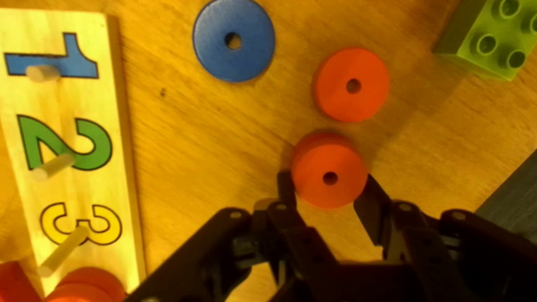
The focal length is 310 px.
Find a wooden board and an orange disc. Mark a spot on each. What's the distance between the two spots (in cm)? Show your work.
Wooden board: at (64, 115), depth ≈ 14.6 cm
Orange disc: at (351, 79), depth ≈ 14.8 cm
Difference in the image plane ≈ 13.7 cm
Depth difference = 14.8 - 14.6 = 0.2 cm
Total distance = sqrt(difference in the image plane^2 + depth difference^2) = sqrt(13.7^2 + 0.2^2) = 13.7 cm
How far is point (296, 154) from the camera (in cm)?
15.6
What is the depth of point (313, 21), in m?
0.147
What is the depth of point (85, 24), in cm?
13.2
